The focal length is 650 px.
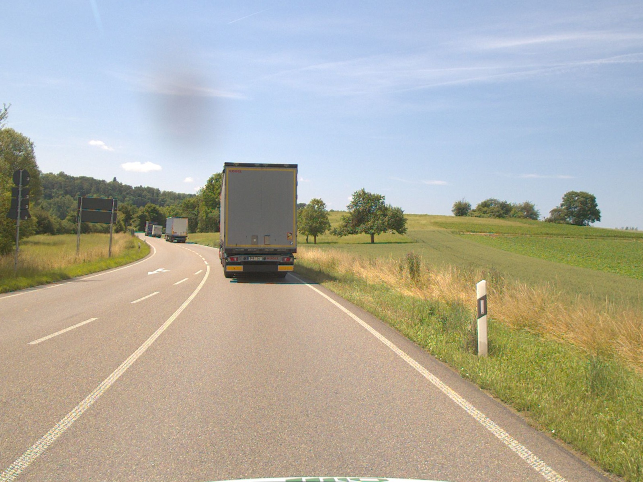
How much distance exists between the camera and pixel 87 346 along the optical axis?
9.06m

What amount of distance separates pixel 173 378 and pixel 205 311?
246 inches

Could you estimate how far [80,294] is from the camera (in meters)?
17.3

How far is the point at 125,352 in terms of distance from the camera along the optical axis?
28.3 ft

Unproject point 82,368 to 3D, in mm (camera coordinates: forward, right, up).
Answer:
(7513, -2787, -1428)

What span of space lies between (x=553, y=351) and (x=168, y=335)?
5689 mm

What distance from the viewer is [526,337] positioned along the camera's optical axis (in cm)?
920

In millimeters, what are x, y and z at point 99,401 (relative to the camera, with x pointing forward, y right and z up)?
(6074, -2101, -1439)

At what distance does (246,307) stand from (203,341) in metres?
4.85

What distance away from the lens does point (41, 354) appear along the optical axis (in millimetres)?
8417

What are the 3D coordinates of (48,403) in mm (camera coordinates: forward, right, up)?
(6021, -2559, -1451)

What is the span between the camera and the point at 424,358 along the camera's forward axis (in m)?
8.51

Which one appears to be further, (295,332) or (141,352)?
(295,332)

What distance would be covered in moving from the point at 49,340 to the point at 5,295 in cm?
871

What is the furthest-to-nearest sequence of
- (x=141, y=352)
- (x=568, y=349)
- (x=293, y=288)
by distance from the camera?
1. (x=293, y=288)
2. (x=141, y=352)
3. (x=568, y=349)

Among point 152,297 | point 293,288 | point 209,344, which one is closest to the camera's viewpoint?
point 209,344

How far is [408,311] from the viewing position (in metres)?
13.2

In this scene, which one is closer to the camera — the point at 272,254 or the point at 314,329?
the point at 314,329

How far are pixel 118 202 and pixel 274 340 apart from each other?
1351 inches

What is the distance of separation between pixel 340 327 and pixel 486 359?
159 inches

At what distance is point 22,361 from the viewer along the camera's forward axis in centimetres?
802

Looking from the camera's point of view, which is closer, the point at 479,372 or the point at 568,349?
the point at 479,372

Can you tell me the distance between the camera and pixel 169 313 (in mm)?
13264
